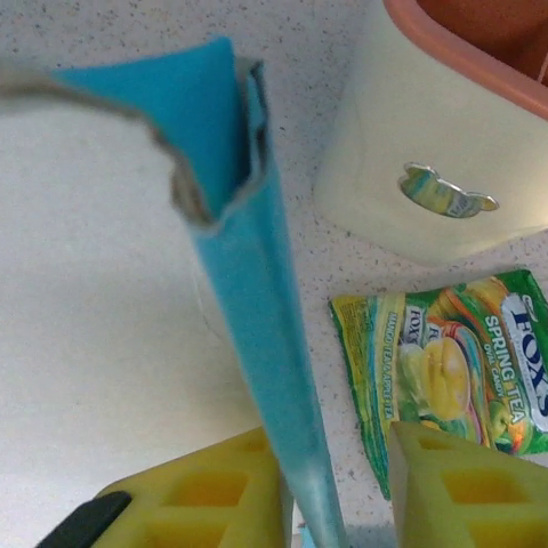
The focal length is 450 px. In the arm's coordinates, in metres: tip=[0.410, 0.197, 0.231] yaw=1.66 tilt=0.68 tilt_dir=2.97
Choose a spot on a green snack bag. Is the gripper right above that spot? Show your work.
Green snack bag: pixel (462, 360)
Spot straight below the gripper: (278, 390)
Error right in the picture ≈ 0.117 m
Error up in the picture ≈ 0.019 m
Picture right, in the arm's axes = (cos(yaw), sin(yaw)) = (cos(1.66), sin(1.66)) = (-0.089, 0.996)
Picture up, in the arm's axes = (-sin(yaw), cos(yaw)) = (-0.996, -0.089)
Move = error right · picture right + error up · picture up = 0.117 · (-0.089, 0.996) + 0.019 · (-0.996, -0.089) = (-0.029, 0.115) m
New position = tip + move = (0.410, 0.197) + (-0.029, 0.115) = (0.381, 0.312) m
Distance to move = √((-0.029)² + 0.115²) = 0.119 m
Lined up (within 0.02 m)? 0.119 ≥ 0.02, so no
